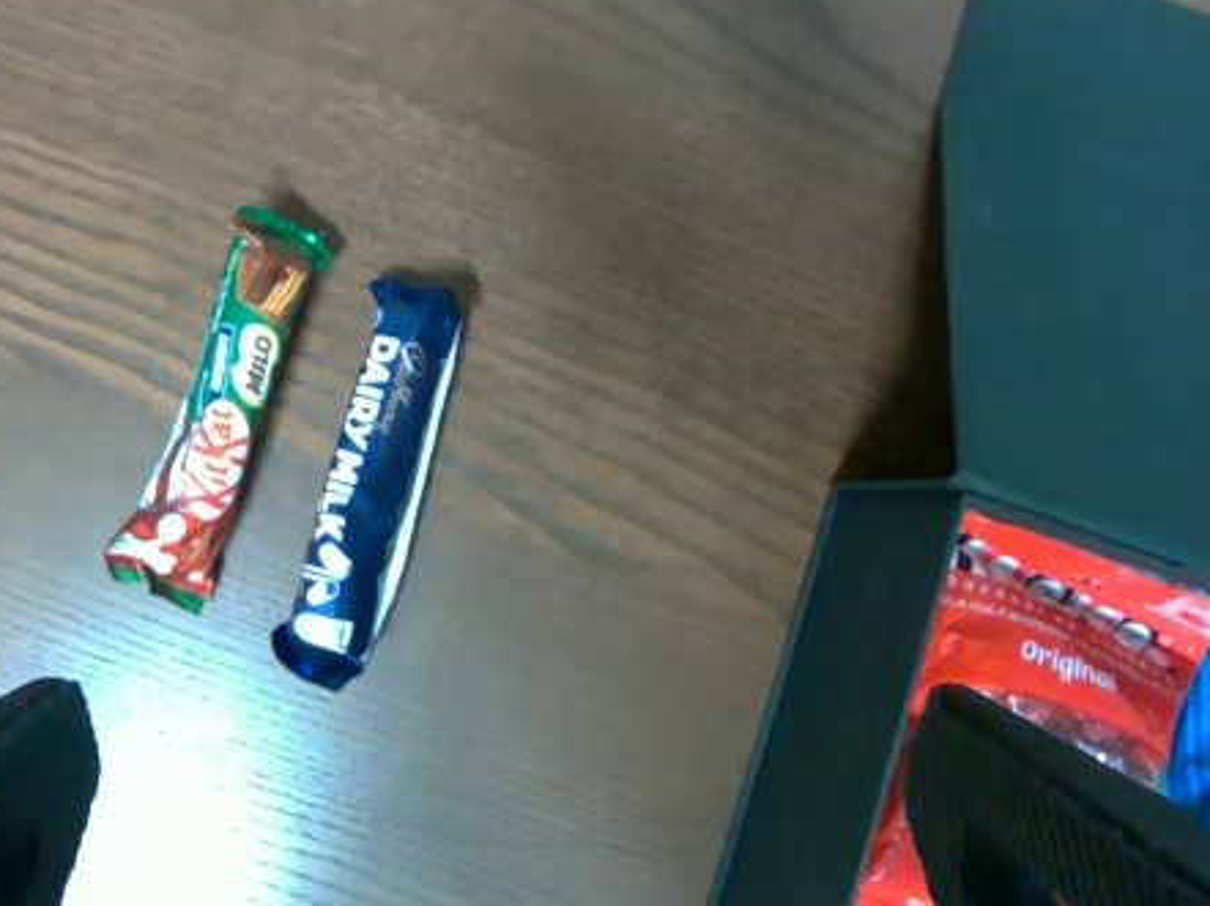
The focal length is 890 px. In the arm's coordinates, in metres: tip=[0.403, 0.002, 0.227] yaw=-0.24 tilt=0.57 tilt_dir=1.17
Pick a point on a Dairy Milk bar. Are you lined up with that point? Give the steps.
Dairy Milk bar: at (370, 513)
Spot straight below the gripper: (424, 569)
Gap right in the picture ≈ -0.020 m
Gap up in the picture ≈ 0.021 m
Picture right, in the arm's axes = (cos(yaw), sin(yaw)) = (cos(-0.24), sin(-0.24)) = (0.971, -0.238)
Picture up, in the arm's axes = (-sin(yaw), cos(yaw)) = (0.238, 0.971)
Move = gap right * picture right + gap up * picture up = -0.020 * (0.971, -0.238) + 0.021 * (0.238, 0.971) = (-0.014, 0.025) m
New position = tip + move = (0.403, 0.002) + (-0.014, 0.025) = (0.389, 0.027) m
Length of the move = sqrt((-0.014)^2 + 0.025^2) = 0.029 m
Lined up (within 0.02 m)? 0.029 >= 0.02, so no
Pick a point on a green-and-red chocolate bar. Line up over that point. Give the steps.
Green-and-red chocolate bar: at (228, 411)
Spot straight below the gripper: (424, 569)
Gap right in the picture ≈ -0.069 m
Gap up in the picture ≈ 0.054 m
Picture right, in the arm's axes = (cos(yaw), sin(yaw)) = (cos(-0.24), sin(-0.24)) = (0.971, -0.238)
Picture up, in the arm's axes = (-sin(yaw), cos(yaw)) = (0.238, 0.971)
Move = gap right * picture right + gap up * picture up = -0.069 * (0.971, -0.238) + 0.054 * (0.238, 0.971) = (-0.054, 0.069) m
New position = tip + move = (0.403, 0.002) + (-0.054, 0.069) = (0.349, 0.071) m
Length of the move = sqrt((-0.054)^2 + 0.069^2) = 0.088 m
Lined up to begin with (within 0.02 m)? 0.088 >= 0.02, so no
